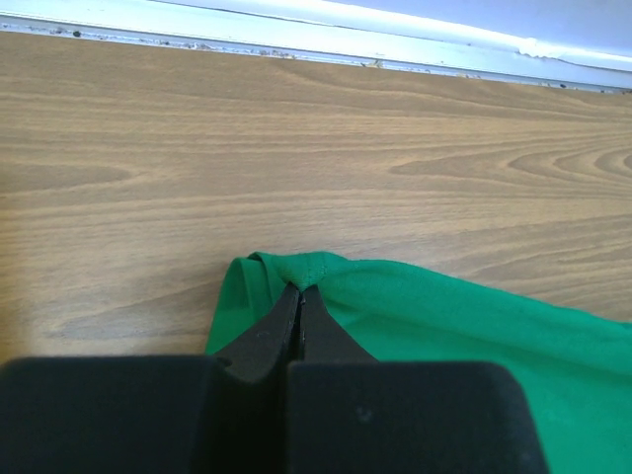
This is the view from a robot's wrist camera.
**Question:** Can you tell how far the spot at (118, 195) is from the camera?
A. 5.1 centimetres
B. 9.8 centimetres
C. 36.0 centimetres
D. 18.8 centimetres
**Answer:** D. 18.8 centimetres

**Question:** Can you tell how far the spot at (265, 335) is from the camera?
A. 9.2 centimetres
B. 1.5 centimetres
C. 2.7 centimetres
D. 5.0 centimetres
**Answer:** A. 9.2 centimetres

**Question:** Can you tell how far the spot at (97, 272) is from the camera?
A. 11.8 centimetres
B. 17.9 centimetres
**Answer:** B. 17.9 centimetres

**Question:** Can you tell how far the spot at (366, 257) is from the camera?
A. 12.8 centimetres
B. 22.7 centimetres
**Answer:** B. 22.7 centimetres

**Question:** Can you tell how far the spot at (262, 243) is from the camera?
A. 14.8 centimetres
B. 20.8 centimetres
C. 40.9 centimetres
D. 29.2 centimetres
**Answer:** B. 20.8 centimetres

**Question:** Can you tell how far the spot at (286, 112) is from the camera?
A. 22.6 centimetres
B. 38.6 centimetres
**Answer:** A. 22.6 centimetres

